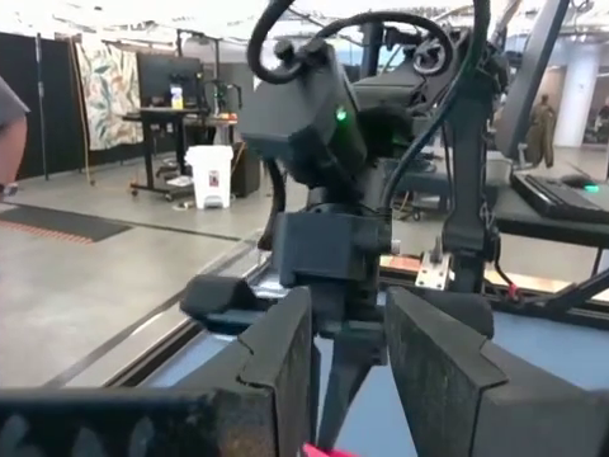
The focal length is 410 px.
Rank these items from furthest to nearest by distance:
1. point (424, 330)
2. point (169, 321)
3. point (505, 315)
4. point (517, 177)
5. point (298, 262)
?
point (169, 321), point (517, 177), point (505, 315), point (298, 262), point (424, 330)

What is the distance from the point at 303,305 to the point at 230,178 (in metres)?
4.33

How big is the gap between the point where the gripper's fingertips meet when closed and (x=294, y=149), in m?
0.13

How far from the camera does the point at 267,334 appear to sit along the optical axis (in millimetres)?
76

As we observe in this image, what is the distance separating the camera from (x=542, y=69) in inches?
33.10

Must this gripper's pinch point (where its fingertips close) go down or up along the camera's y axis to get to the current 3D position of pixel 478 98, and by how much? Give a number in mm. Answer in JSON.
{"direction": "up", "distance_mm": 178}

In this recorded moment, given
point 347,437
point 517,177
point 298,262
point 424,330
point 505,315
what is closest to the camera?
point 424,330

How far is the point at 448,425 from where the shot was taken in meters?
0.07

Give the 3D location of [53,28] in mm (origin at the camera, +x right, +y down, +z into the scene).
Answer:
(-3006, -2397, 4951)

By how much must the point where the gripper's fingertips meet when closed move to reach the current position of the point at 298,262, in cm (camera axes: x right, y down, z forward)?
(-1.5, -0.2, 11.5)

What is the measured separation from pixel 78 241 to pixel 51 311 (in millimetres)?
1156

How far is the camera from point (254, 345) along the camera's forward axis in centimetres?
7.1

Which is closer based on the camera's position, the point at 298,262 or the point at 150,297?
the point at 298,262

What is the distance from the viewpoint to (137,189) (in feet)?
15.97

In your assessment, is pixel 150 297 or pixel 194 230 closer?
pixel 150 297

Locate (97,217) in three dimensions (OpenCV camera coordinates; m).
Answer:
(-1.956, -0.101, 3.892)

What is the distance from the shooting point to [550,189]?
111.2 centimetres

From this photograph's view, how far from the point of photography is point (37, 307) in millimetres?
2342

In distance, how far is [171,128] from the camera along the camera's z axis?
4.96 m

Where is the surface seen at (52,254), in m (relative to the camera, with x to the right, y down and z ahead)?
(-1.870, 0.194, 3.059)

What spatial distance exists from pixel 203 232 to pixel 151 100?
6.633 feet

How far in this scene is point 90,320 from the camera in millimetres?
2224

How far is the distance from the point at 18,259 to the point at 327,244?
3.45m

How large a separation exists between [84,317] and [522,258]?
2905 mm

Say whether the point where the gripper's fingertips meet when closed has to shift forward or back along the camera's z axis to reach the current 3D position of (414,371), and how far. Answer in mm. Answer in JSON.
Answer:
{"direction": "back", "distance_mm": 27}

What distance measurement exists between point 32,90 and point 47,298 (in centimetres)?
356.8
